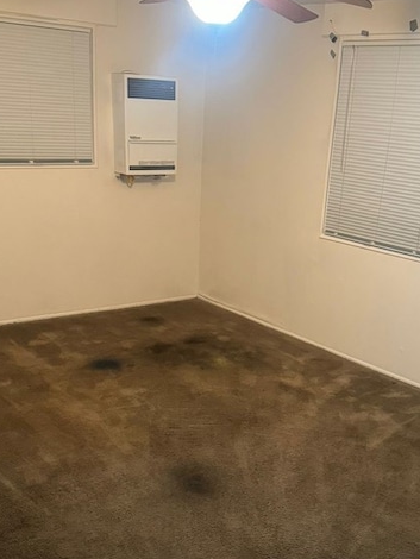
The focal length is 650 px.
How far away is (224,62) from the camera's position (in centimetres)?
559

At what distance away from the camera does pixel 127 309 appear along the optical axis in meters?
5.67

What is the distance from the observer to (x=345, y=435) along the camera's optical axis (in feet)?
11.6

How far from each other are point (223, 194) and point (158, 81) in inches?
40.5

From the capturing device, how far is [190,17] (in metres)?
5.54

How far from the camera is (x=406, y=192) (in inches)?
169

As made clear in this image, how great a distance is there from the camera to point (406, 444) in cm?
349

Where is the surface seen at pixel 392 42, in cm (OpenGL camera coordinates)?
(116, 150, -429)

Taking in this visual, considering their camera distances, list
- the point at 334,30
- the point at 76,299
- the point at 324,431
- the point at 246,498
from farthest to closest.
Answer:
the point at 76,299 > the point at 334,30 > the point at 324,431 > the point at 246,498

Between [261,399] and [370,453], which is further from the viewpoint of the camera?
[261,399]

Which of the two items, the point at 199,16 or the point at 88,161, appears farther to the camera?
the point at 88,161

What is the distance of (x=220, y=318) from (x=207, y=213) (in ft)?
3.19

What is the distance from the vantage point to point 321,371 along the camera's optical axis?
14.7 ft

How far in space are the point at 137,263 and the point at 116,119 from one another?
117 centimetres

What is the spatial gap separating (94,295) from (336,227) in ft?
6.86

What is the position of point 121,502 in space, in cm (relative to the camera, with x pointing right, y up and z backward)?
(-39, -99, -284)

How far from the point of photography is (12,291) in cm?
511

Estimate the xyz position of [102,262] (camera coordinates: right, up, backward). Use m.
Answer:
(-0.88, 0.13, -5.51)

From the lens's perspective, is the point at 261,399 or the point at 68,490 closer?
the point at 68,490

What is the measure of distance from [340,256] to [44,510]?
9.31ft

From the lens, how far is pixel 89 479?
9.87ft

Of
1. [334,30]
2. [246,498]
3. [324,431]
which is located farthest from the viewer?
[334,30]

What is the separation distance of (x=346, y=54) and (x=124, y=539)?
349 cm
